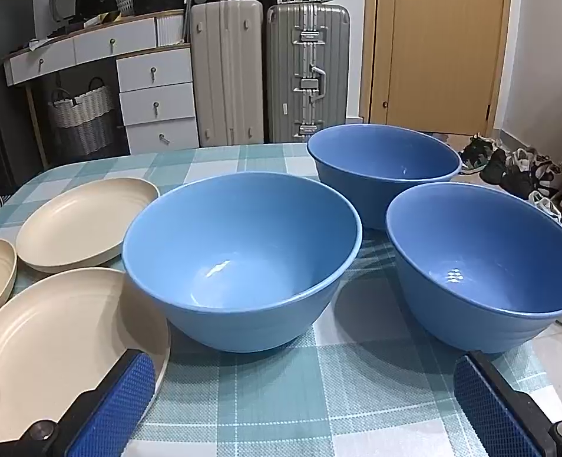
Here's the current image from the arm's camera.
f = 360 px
camera-to-pixel x=234, y=372 distance: 10.0 in.
distance camera to pixel x=223, y=321: 8.0 in.
distance from camera to pixel x=133, y=118: 60.6 in.
pixel x=316, y=134 distance to camera: 16.8 in.
pixel x=412, y=26 observed depth: 69.9 in.
distance pixel x=82, y=381 to pixel x=133, y=118: 60.7 in.
depth to pixel x=82, y=381: 9.3 in.
pixel x=128, y=11 camera depth: 53.1 in.
